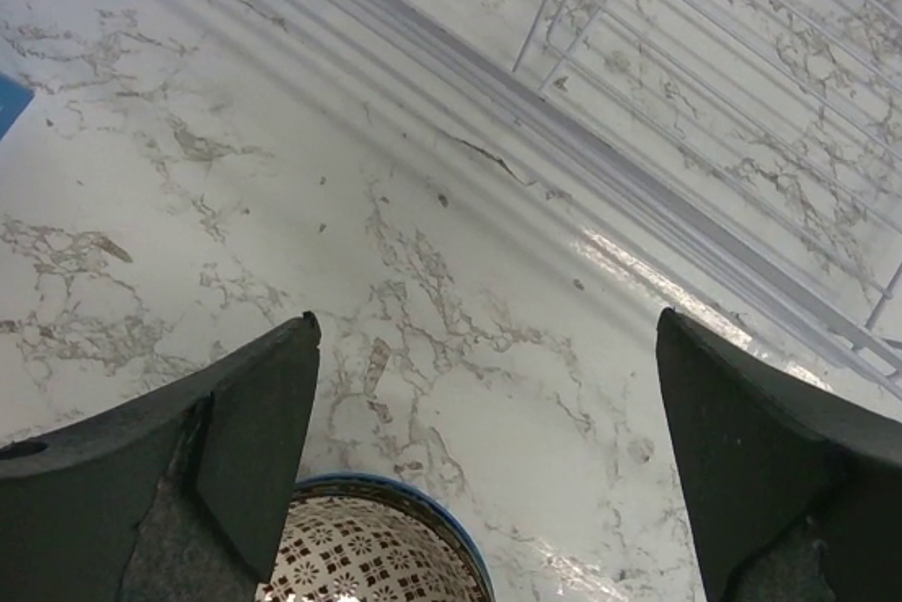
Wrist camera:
Is the dish rack at (754, 44) to the left or right of the speckled bowl at (374, 565) in the image?
(A) right
(B) left
(A) right
The direction from the dish rack at (754, 44) to the speckled bowl at (374, 565) in the image: down or up?
(A) up
(B) down
(B) down
i'm wondering: would 90 mm forward leave the fingertips short of the dish rack at (754, 44)?
(A) Yes
(B) No
(A) Yes
